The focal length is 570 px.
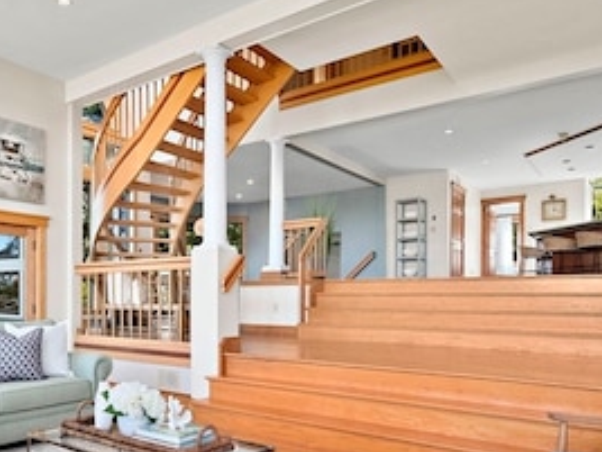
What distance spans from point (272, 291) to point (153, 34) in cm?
301

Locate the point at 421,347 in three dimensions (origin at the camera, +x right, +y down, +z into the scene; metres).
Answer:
(0.95, 1.05, 4.91)

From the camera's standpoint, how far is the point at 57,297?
5.87 metres

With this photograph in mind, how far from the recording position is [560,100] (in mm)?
7046

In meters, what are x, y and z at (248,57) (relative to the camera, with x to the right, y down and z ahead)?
(-0.65, -1.78, 6.47)

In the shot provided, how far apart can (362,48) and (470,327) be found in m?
2.71

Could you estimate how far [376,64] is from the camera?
7.05 metres

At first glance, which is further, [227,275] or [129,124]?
[129,124]

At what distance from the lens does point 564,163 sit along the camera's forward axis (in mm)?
10085

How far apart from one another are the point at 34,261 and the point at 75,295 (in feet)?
1.90

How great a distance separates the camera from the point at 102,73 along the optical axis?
592 cm

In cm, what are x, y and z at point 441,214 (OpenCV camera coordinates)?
(220, -9, 1021)

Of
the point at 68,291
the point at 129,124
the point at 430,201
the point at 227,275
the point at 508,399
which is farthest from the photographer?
the point at 430,201

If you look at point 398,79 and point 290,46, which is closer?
point 290,46

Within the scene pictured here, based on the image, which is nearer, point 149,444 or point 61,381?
point 149,444

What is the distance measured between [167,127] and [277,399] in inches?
129

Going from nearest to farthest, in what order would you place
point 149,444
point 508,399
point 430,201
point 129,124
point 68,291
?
point 149,444 → point 508,399 → point 68,291 → point 129,124 → point 430,201

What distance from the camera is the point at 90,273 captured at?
235 inches

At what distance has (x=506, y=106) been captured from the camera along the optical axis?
716 cm

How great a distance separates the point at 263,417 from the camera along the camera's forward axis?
13.3 ft

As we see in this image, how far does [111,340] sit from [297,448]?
264 cm

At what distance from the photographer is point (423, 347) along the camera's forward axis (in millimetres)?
4902

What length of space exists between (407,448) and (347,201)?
820 centimetres
